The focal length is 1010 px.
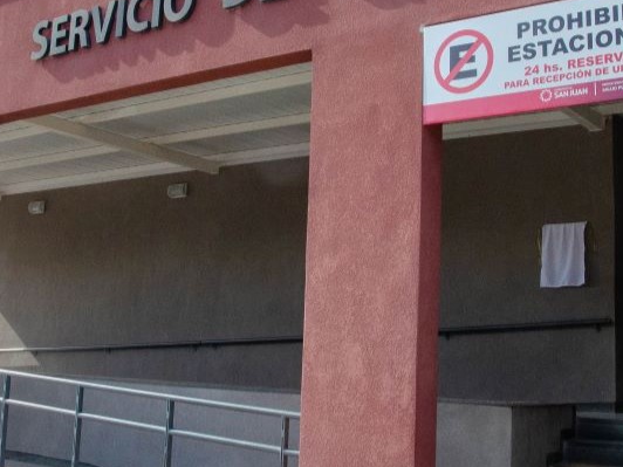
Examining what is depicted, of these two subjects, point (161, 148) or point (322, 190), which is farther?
point (161, 148)

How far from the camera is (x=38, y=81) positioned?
8.48 meters

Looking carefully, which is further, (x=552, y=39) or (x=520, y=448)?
(x=520, y=448)

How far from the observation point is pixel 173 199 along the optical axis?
1290 centimetres

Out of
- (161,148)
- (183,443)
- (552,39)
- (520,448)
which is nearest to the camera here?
(552,39)

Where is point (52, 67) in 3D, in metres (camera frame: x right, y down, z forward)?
(-2.19, -1.40, 8.39)

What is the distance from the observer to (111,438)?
9.43 metres

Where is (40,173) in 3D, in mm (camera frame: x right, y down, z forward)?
(-3692, -812, 13576)

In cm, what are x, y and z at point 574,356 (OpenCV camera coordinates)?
(239, 112, 933)

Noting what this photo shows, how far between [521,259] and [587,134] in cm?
134

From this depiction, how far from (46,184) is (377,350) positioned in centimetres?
936

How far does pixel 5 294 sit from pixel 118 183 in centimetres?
281

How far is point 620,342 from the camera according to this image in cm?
920

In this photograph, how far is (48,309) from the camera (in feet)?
46.5

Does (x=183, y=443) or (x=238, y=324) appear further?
(x=238, y=324)

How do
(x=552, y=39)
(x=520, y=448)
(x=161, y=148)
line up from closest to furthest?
(x=552, y=39)
(x=520, y=448)
(x=161, y=148)

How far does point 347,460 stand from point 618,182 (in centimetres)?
466

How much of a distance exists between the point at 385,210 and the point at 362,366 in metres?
0.96

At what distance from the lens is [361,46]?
6466mm

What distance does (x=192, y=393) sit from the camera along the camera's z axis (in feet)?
29.1

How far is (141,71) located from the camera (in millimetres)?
7699

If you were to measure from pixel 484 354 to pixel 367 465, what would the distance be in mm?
4150

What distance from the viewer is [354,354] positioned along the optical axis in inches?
243
